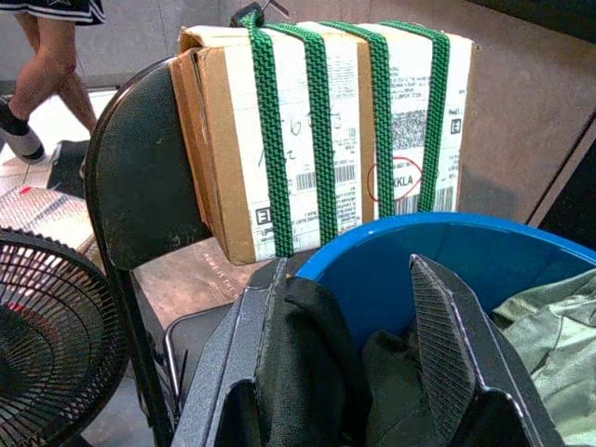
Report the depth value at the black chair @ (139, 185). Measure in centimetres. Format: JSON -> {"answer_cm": 34.6}
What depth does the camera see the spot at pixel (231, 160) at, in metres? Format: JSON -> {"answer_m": 0.262}
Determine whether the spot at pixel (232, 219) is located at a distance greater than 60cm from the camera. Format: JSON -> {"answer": false}
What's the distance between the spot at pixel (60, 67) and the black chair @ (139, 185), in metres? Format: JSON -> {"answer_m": 0.984}
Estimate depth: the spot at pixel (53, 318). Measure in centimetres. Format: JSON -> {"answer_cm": 45.5}
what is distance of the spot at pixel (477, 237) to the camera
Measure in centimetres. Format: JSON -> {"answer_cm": 30.9}
